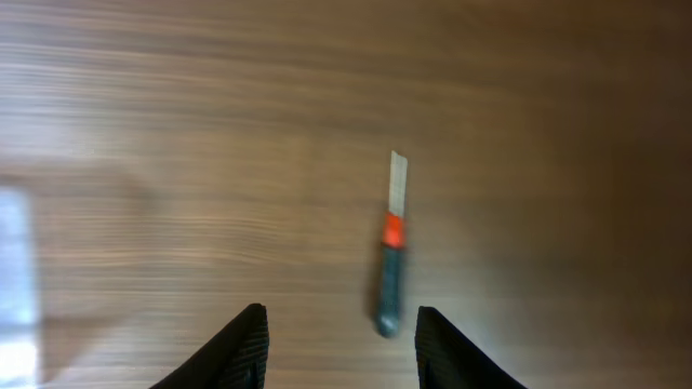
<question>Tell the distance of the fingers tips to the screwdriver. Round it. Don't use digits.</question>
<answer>nineteen centimetres</answer>
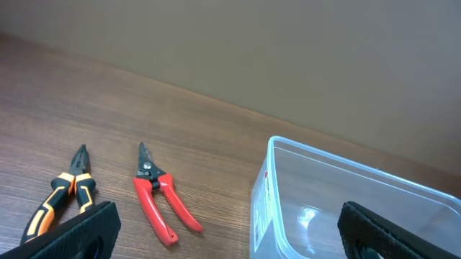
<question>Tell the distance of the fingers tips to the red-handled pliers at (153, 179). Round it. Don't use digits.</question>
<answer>twenty-four centimetres</answer>
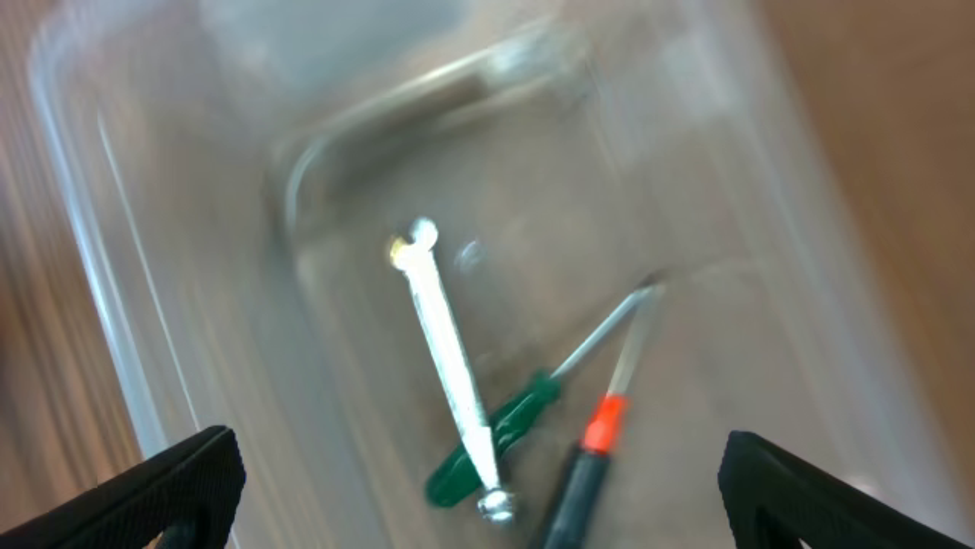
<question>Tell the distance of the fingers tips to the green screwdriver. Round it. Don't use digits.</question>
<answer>fourteen centimetres</answer>
